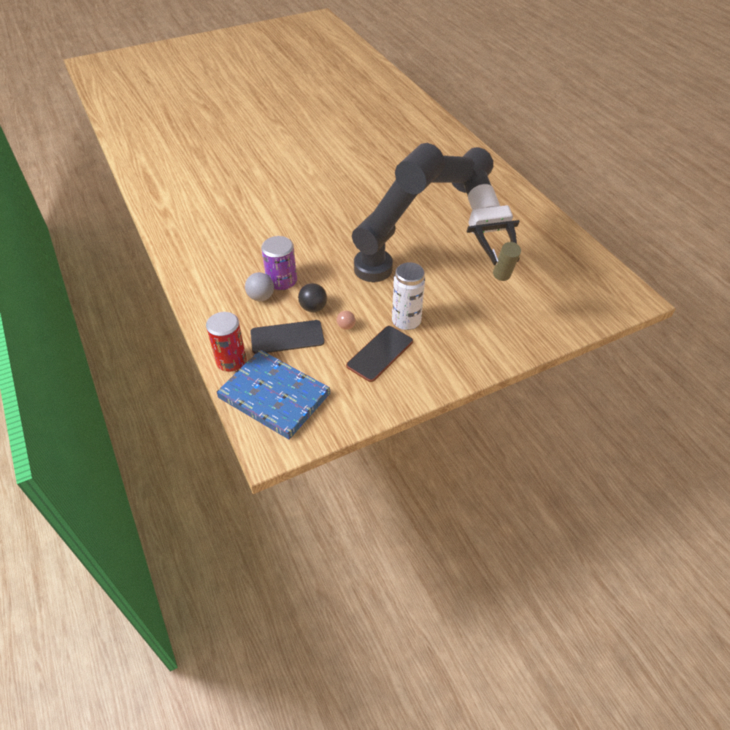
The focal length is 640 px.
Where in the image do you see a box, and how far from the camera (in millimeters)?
(274,393), 1292 millimeters

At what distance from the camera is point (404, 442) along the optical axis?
2024mm

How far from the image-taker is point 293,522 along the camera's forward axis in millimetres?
1844

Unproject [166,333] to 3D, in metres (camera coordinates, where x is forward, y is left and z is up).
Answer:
(2.325, 0.724, 0.116)

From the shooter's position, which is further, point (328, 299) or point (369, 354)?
point (328, 299)

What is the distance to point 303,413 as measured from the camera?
126.1cm

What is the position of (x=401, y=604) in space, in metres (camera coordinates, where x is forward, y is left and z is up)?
(1.692, -0.096, -0.636)

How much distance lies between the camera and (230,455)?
6.524ft

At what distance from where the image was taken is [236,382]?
1311mm

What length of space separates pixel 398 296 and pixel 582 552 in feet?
3.15

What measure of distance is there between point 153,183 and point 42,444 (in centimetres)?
100.4

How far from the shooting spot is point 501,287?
1.53m

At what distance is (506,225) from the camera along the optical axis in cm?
136.7

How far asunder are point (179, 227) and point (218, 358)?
0.53 meters

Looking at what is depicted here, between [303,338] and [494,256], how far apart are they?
1.463ft

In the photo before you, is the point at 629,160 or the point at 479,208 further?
the point at 629,160

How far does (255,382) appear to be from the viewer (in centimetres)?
131.0

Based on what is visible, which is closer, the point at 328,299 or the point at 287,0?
the point at 328,299

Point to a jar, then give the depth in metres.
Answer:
(408,296), 1.353 metres
